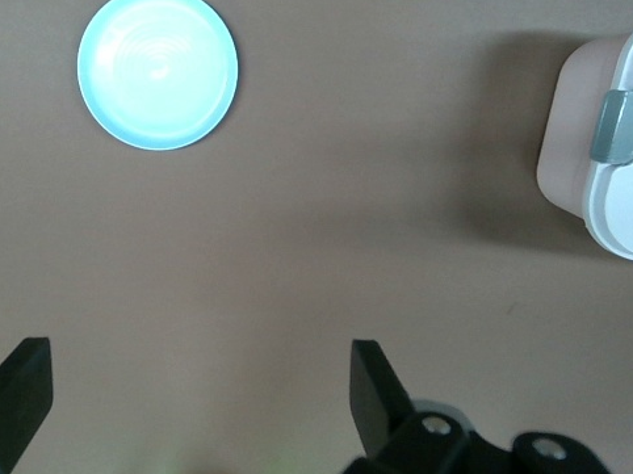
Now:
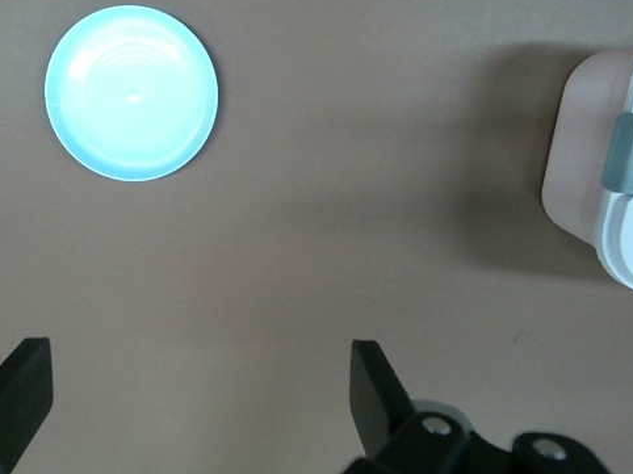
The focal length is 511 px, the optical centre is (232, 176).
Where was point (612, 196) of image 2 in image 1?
[598, 167]
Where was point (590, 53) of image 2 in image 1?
[584, 41]
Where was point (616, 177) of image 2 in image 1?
[603, 150]
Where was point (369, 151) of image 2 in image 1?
[377, 128]
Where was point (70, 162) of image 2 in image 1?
[97, 131]
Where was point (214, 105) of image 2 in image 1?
[234, 81]
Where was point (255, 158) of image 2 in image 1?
[270, 132]
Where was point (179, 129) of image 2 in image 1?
[200, 103]
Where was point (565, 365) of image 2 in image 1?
[554, 335]
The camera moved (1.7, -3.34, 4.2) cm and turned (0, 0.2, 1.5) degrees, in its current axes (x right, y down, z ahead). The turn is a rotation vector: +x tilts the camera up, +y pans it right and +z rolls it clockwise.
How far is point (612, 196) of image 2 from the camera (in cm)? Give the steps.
In image 1: (598, 167)
Lens distortion: small
Without the rotation = (598, 167) rotated by (0, -0.2, -1.5) degrees = (595, 157)
Shift in y = 157 - 196 = -39 px
Pixels from centre = 157 - 176 = -19 px
Depth = (focal length * move down - pixels from centre * move ahead) / shift = (511 * (-3.34) - (-19) * 4.2) / (-39) = (-1706.74 - (-79.8)) / (-39) = -1626.94 / (-39) = 41.7 cm
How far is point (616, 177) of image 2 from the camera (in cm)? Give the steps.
In image 1: (603, 150)
Lens distortion: small
Without the rotation = (603, 150) rotated by (0, -0.2, -1.5) degrees = (599, 140)
Shift in y = 140 - 177 = -37 px
Pixels from centre = 140 - 176 = -36 px
Depth = (focal length * move down - pixels from centre * move ahead) / shift = (511 * (-3.34) - (-36) * 4.2) / (-37) = (-1706.74 - (-151.2)) / (-37) = -1555.54 / (-37) = 42.0 cm
